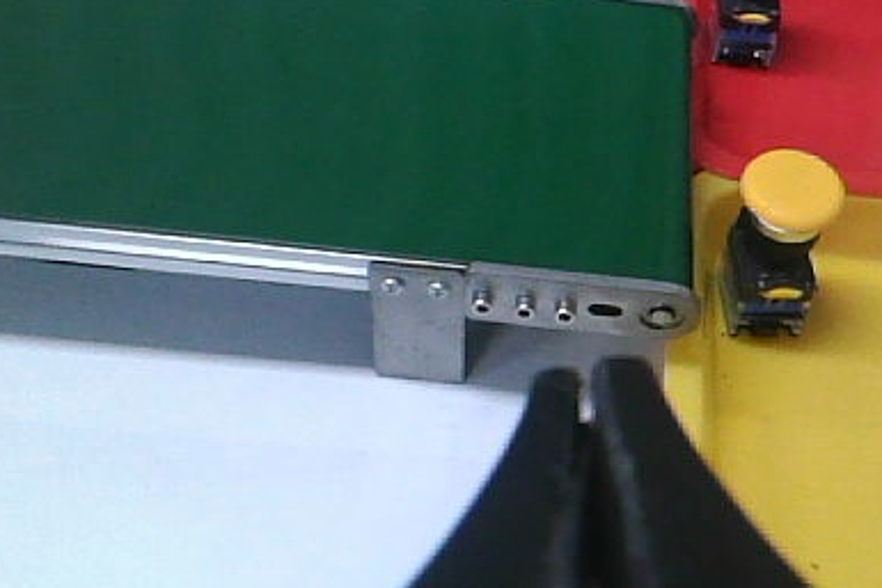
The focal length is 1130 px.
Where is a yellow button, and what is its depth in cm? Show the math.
Position in the image: (791, 193)
Edge pixels: (756, 157), (824, 225)
Span in the image = √((824 - 756)² + (225 - 157)²) = 96 px
Actual span ≈ 3.6 cm
Depth = focal length · actual span / span in the image = 1130 · 3.6 / 96 = 42.4 cm
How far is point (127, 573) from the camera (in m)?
0.37
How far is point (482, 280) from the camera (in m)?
0.38
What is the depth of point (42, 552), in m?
0.37
